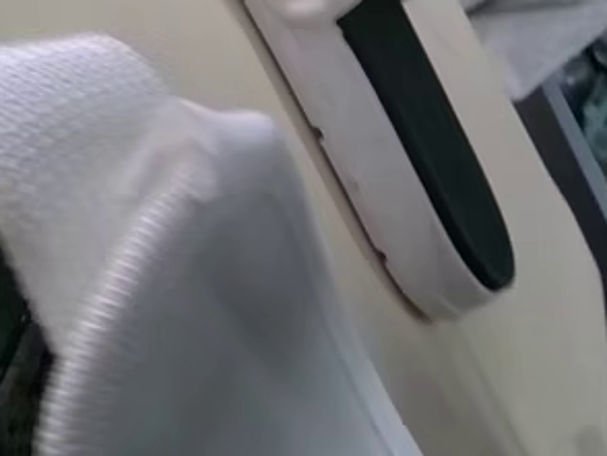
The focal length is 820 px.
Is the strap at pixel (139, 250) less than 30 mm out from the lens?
No
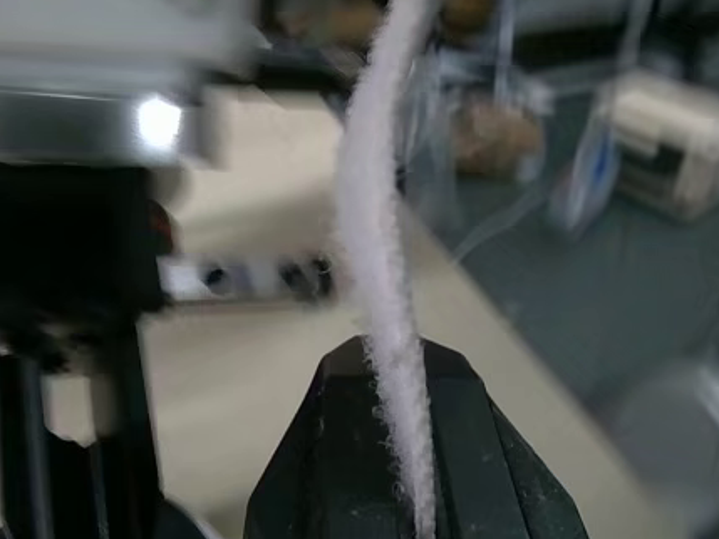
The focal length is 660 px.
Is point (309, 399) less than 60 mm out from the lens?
No
